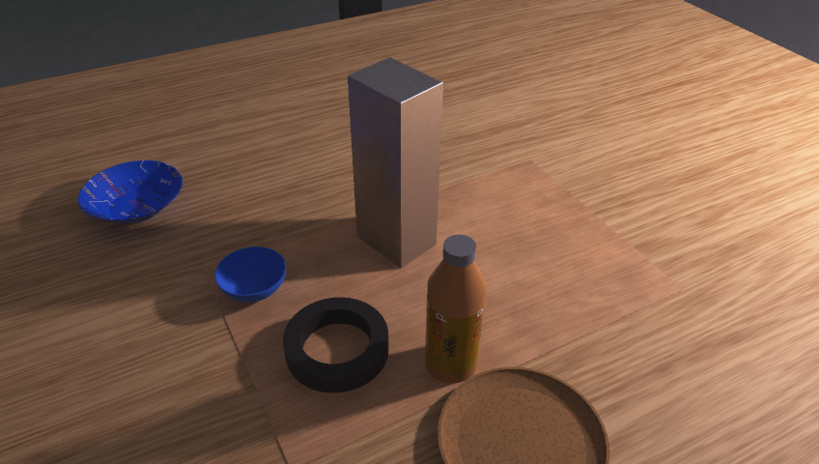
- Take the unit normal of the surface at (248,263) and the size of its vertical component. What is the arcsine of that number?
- Approx. 37 deg.
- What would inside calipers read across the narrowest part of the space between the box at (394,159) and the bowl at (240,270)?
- Approx. 4.3 in.
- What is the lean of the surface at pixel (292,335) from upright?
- Approx. 90 deg.
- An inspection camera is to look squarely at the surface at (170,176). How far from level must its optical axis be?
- Approx. 45 deg.
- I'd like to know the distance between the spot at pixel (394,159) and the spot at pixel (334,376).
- Approx. 9.4 in.
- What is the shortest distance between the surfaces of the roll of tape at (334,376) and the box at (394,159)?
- Approx. 3.5 in.
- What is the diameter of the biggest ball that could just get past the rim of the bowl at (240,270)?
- Approx. 3.1 in.
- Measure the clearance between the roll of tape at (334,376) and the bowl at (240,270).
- Approx. 1.7 in.
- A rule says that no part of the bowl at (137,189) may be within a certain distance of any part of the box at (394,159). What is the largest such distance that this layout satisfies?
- Approx. 9.6 in.
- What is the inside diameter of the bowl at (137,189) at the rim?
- Approx. 5.1 in.
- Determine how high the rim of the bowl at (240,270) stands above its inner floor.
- Approx. 1.1 in.
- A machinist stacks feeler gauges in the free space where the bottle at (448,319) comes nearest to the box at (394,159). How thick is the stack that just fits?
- Approx. 4.9 in.
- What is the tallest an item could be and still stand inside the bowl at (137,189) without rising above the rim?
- Approx. 1.1 in.
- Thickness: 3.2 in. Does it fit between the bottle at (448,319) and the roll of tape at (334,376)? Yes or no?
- No.
